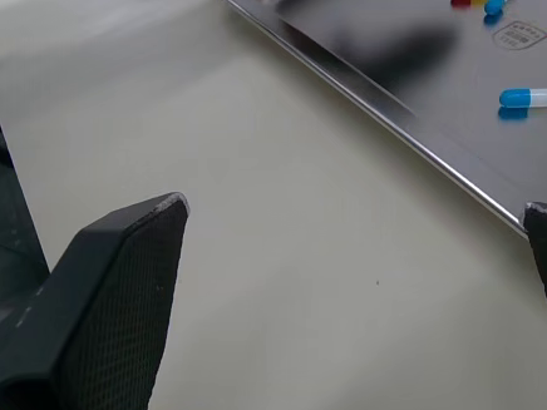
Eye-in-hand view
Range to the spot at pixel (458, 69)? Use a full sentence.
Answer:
In camera coordinates, the spot at pixel (458, 69) has a depth of 21.3 cm.
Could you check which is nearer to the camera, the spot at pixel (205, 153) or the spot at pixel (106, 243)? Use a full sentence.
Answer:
The nearer to the camera, of the spot at pixel (205, 153) and the spot at pixel (106, 243), is the spot at pixel (106, 243).
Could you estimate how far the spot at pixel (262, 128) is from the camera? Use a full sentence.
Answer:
In camera coordinates, the spot at pixel (262, 128) has a depth of 22.2 cm.
